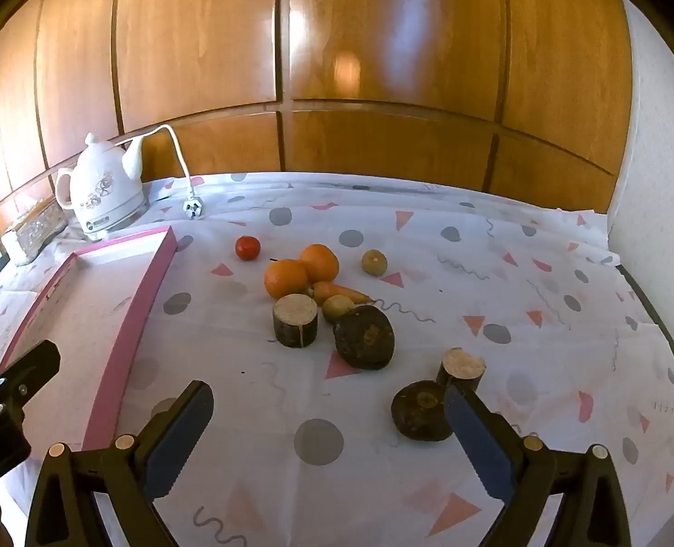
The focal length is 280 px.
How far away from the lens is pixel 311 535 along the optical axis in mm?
98

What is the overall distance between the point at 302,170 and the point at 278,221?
17.7cm

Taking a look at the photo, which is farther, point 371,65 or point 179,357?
point 371,65

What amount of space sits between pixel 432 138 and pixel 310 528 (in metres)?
0.531

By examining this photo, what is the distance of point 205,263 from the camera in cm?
29.0

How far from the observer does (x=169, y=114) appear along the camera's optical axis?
416mm

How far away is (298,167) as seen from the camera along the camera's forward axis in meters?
0.488

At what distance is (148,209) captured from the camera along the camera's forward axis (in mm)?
443

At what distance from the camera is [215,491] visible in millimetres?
113

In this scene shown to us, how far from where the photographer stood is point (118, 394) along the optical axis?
14.3cm

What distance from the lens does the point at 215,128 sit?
442 millimetres

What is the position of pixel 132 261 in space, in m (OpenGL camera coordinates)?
(-0.262, 0.021, -0.293)

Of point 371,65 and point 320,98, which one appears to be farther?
point 320,98

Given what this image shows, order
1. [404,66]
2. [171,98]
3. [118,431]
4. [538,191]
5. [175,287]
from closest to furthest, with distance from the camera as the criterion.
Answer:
[118,431] < [175,287] < [404,66] < [171,98] < [538,191]

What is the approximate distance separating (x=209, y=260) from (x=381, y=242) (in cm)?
20.4

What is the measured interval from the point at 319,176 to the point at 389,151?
131 millimetres

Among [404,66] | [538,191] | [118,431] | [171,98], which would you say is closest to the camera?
[118,431]

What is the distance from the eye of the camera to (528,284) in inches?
11.55

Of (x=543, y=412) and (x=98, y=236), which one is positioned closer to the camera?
(x=543, y=412)

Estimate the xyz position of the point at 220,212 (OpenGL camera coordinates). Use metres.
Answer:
(-0.179, 0.098, -0.403)

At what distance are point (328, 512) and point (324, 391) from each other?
84mm

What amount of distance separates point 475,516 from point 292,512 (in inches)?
4.19

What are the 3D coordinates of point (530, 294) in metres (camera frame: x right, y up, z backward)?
(0.229, -0.020, -0.275)
